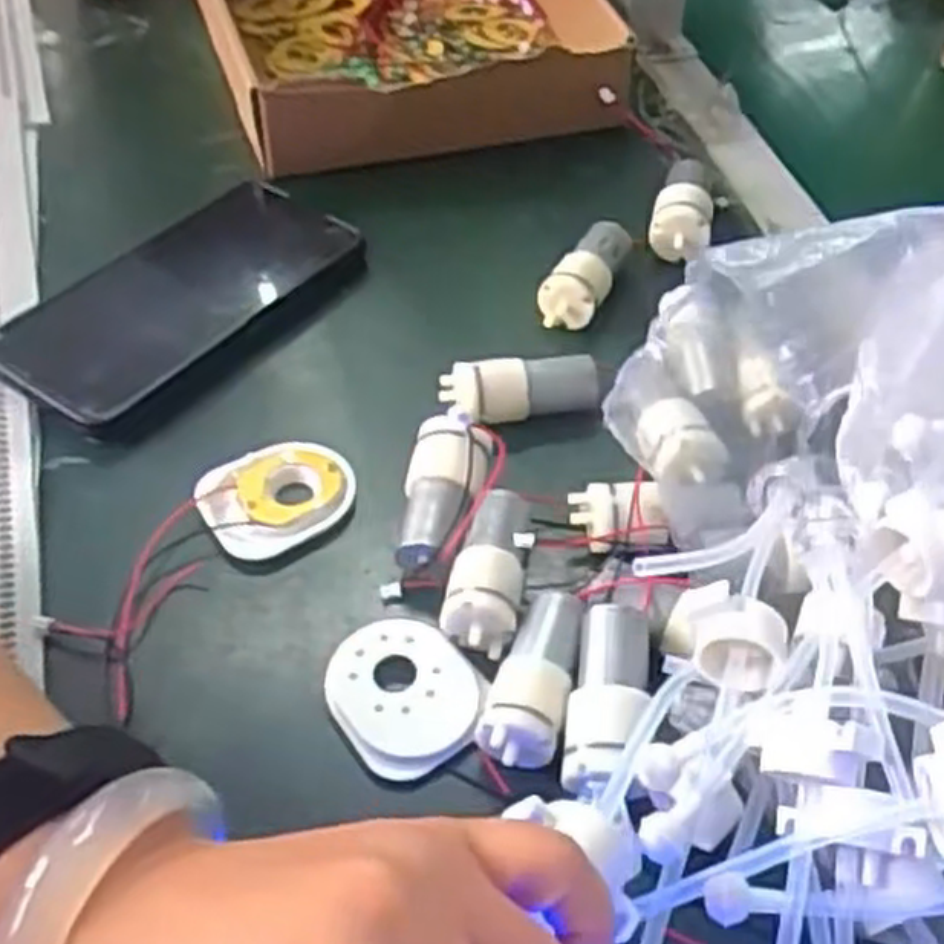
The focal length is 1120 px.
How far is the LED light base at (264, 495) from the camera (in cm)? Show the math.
Opposite edges: (210, 532), (348, 462)
True size ≈ 6.1 cm
Size in the image = √((348 − 210)² + (532 − 462)²) = 155 px
Distance = focal length × true size ÷ size in the image = 1120 × 6.1 ÷ 155 = 44.1 cm
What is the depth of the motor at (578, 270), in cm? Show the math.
Opposite edges: (618, 222), (548, 329)
True size ≈ 6.1 cm
Size in the image = √((618 − 548)² + (329 − 222)²) = 128 px
Distance = focal length × true size ÷ size in the image = 1120 × 6.1 ÷ 128 = 53.4 cm
